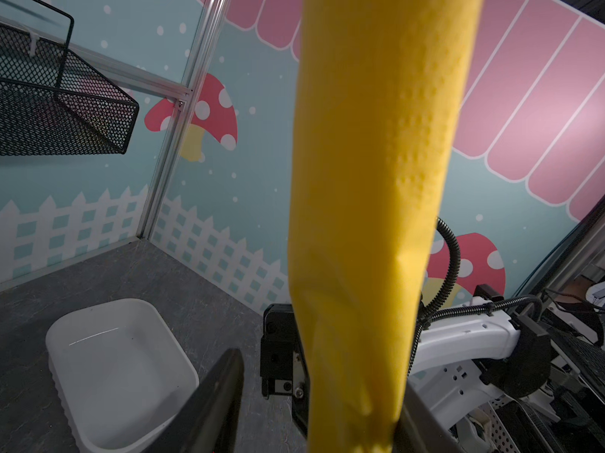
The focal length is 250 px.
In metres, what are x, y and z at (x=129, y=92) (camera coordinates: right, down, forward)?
(-0.381, -0.276, 0.552)

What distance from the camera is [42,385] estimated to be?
1.318 feet

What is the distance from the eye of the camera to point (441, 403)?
0.39m

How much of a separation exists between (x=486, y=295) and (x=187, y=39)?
2.639 ft

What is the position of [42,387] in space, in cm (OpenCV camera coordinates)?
(-40.0, 23.2, 40.1)

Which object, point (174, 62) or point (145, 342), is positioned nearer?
point (145, 342)

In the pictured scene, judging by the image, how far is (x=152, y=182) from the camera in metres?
0.76

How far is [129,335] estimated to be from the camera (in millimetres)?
522

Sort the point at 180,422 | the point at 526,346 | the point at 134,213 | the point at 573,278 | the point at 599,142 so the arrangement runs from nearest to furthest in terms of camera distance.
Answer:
the point at 180,422 → the point at 526,346 → the point at 599,142 → the point at 573,278 → the point at 134,213

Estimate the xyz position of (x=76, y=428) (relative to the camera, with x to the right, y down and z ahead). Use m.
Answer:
(-0.293, 0.245, 0.339)

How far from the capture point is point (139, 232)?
812mm

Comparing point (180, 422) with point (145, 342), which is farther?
point (145, 342)

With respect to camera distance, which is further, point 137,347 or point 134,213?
point 134,213

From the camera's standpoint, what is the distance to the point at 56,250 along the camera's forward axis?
59.1 centimetres

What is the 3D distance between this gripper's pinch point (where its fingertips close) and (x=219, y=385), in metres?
0.03

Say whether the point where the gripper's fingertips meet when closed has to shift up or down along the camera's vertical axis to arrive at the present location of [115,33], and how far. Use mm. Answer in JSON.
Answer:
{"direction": "up", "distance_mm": 391}

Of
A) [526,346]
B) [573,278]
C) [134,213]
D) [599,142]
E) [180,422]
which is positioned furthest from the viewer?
[134,213]

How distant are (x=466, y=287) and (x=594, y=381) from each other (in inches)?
10.22

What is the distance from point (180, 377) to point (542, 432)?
1045 mm

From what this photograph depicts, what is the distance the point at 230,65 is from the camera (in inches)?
26.04

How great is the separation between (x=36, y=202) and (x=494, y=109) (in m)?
0.98

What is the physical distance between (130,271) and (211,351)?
294mm

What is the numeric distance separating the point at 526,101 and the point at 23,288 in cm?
110.2

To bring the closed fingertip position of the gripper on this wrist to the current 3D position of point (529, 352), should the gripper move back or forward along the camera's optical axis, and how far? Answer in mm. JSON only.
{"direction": "forward", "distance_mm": 221}

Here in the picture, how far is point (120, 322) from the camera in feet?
1.71

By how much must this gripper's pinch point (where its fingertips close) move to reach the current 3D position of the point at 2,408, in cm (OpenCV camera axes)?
(-41.7, 18.9, 26.8)

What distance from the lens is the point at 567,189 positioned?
572 mm
